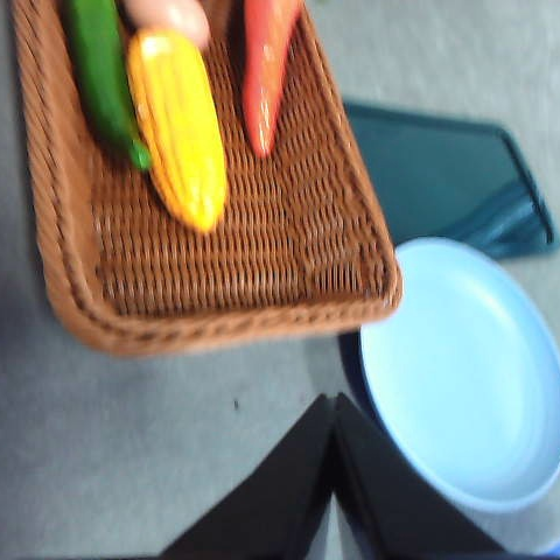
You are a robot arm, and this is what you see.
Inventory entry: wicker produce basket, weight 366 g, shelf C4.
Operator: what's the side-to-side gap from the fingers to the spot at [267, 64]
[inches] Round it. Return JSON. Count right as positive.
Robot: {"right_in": -2}
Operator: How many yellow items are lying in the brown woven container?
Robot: Just one
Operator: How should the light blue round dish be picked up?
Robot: Grip it gently by the rim and keep it level as you lift it.
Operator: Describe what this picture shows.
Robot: A brown woven basket holding a corn cob, a long green vegetable, a pointed red one and a partly visible pinkish item sits on a grey surface beside a light blue plate and a dark tray-like object.
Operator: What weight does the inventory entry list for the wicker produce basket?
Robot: 366 g
